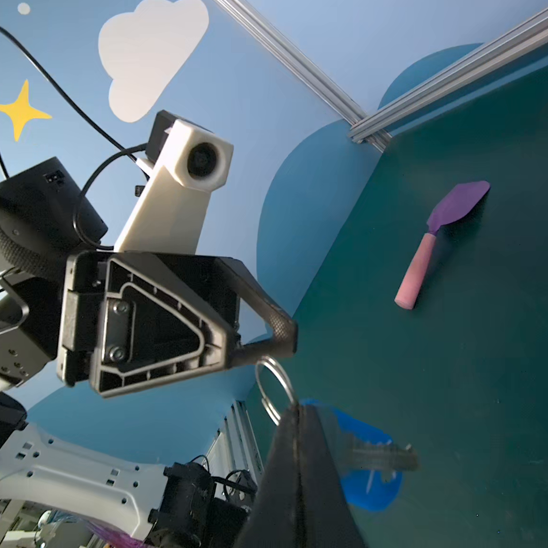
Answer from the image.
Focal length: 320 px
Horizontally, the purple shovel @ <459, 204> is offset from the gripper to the right.
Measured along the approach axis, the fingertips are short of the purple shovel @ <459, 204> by 35.4 centimetres.
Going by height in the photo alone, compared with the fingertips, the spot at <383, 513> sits lower.
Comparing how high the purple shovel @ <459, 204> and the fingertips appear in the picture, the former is higher.
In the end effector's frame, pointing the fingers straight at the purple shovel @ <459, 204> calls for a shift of 23.4 centimetres to the right and 7.4 centimetres down.
